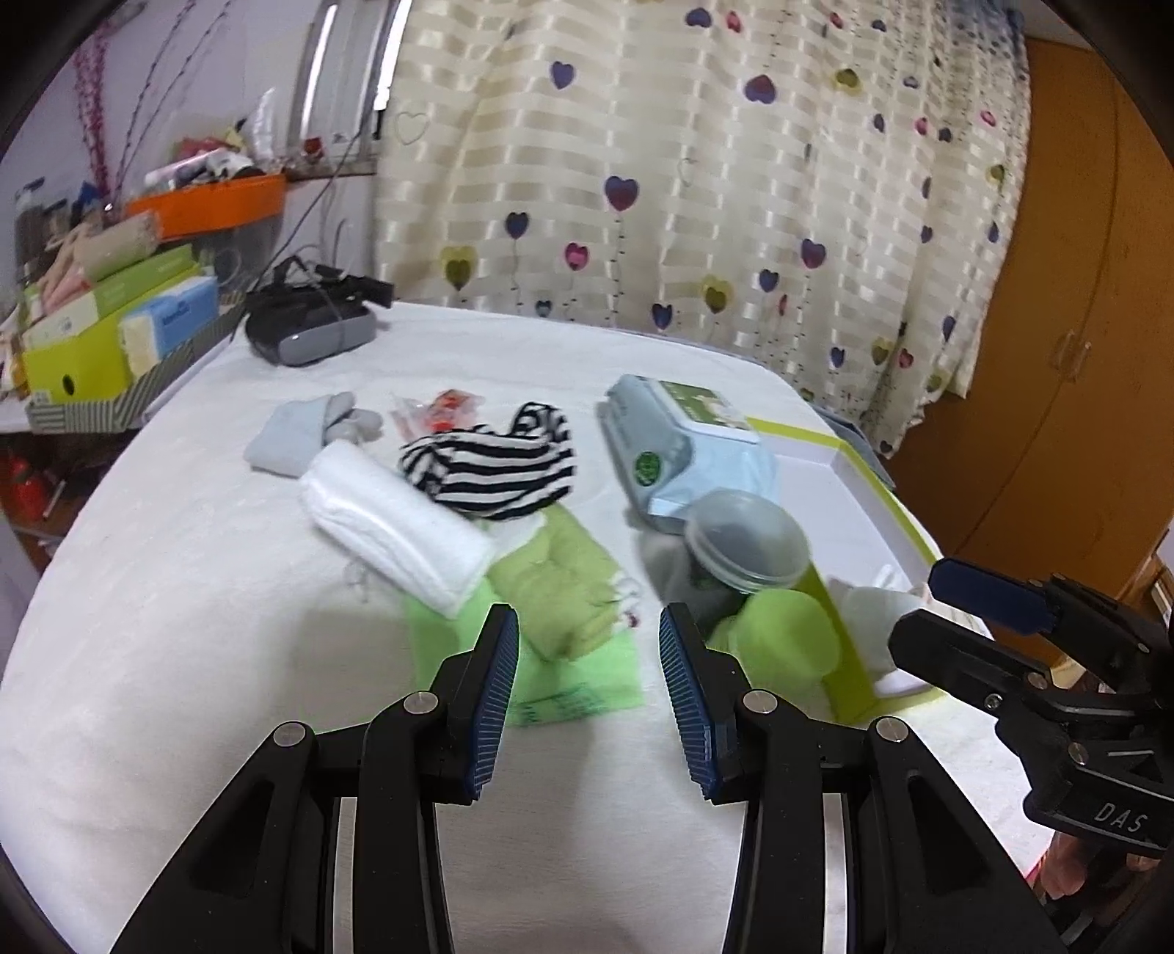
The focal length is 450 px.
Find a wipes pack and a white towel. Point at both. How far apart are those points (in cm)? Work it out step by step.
Wipes pack: pixel (679, 442), depth ~ 27.8 cm
White towel: pixel (430, 551), depth ~ 20.7 cm
Gap across the image ~ 14.6 cm
Depth gap = 27.8 - 20.7 = 7.1 cm
Total distance = sqrt(gap across the image**2 + depth gap**2) = sqrt(14.6**2 + 7.1**2) = 16.2 cm
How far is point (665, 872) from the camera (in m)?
0.14
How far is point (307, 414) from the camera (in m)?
0.25
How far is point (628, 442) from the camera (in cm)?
32.7
